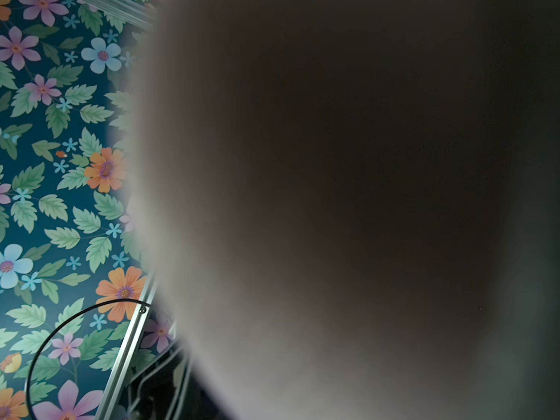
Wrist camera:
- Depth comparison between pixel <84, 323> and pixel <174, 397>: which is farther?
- pixel <84, 323>
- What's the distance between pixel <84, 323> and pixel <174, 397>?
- 0.674 m
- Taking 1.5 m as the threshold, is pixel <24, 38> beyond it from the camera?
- no
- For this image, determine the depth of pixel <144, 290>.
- 0.631 m
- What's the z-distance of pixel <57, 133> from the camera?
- 0.622 m
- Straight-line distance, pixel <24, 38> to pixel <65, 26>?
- 0.088 m
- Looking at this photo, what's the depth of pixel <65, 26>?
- 0.633 m
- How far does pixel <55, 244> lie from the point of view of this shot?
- 0.608 m
